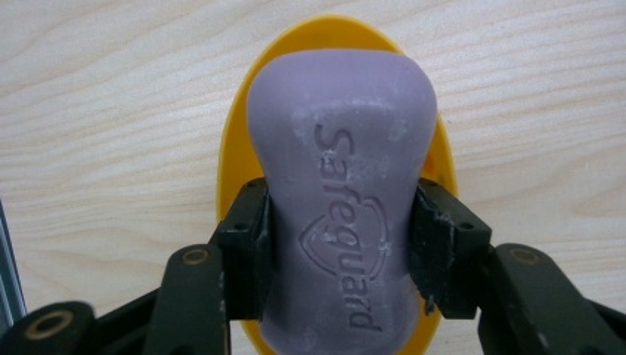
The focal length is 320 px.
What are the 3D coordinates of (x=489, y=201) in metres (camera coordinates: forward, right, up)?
(0.157, 0.087, -0.012)

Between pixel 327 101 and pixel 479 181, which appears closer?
pixel 327 101

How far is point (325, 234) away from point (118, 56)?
5.83 inches

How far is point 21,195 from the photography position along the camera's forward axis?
167 millimetres

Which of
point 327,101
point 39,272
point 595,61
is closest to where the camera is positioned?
point 327,101

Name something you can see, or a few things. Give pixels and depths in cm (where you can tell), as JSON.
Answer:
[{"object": "tabletop", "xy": [111, 111], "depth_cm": 16.1}, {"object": "yellow dish", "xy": [235, 148]}, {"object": "purple soap", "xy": [340, 194]}]

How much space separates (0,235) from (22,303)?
38mm

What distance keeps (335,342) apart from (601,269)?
15.7cm

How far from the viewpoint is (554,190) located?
15.5cm

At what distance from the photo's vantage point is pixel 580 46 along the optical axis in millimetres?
148

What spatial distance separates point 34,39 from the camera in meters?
0.159

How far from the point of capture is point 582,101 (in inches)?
5.93

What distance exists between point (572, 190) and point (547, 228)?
0.072 ft

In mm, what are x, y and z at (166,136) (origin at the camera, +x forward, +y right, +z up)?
(161, -74, 21)

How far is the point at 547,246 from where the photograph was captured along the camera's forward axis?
0.517 ft

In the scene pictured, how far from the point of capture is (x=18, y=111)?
16.3 cm

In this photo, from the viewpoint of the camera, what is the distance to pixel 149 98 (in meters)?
0.160

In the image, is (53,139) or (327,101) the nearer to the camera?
(327,101)
